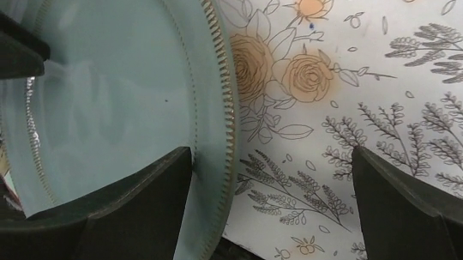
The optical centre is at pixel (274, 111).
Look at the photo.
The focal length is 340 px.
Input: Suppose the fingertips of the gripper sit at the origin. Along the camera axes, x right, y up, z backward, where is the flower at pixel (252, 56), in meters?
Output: -0.011, 0.051, -0.045
